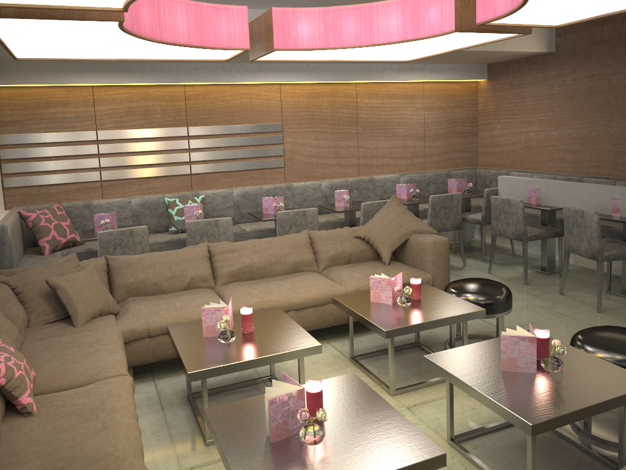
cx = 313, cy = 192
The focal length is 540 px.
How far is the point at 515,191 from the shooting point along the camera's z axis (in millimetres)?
5376

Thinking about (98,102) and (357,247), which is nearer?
(357,247)

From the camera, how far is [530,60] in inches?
249

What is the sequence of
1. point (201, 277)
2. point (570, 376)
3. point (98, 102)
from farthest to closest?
point (98, 102) > point (201, 277) > point (570, 376)

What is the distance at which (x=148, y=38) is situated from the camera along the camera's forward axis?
2.41 m

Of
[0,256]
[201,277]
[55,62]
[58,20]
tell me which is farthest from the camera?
[55,62]

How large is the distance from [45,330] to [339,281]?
1876 mm

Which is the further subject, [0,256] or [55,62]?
[55,62]

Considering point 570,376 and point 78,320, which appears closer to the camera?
point 570,376

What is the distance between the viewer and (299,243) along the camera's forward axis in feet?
13.4

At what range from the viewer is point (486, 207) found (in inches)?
220

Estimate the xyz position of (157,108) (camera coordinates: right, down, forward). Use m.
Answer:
(-1.62, -0.87, 5.63)

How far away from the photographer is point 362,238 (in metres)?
4.21

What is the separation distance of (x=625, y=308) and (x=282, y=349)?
9.64ft

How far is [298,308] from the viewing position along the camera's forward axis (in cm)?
353

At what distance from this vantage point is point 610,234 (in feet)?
16.1

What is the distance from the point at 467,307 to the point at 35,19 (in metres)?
2.56

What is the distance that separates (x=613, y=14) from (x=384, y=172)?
4.51 m

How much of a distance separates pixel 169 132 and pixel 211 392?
3.29 m

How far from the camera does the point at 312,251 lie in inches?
162

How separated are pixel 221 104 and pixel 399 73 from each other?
2.18 metres

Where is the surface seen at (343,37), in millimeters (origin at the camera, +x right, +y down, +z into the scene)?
(168, -847, 2948)

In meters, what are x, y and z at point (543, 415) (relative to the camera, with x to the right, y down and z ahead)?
(0.83, 0.80, 1.95)
